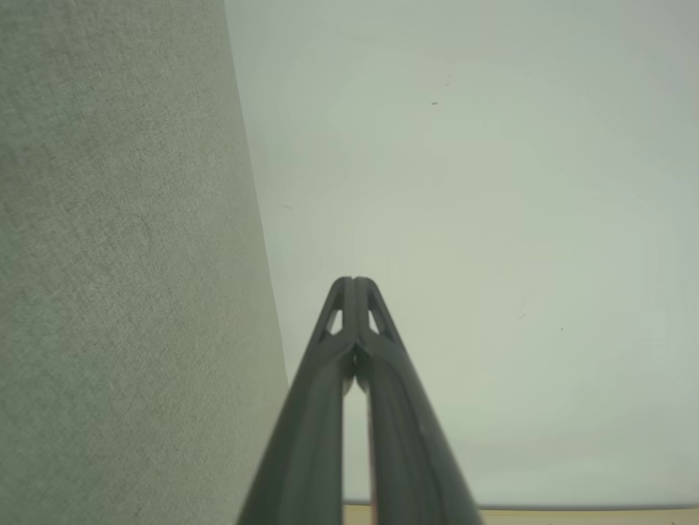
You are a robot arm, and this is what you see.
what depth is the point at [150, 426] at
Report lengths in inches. 8.0 in
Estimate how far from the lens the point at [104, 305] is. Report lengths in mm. 165 mm
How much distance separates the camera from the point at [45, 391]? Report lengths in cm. 13.4 cm
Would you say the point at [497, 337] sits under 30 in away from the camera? Yes
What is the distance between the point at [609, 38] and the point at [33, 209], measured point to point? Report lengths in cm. 58.1 cm
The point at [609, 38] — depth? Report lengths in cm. 42.3 cm
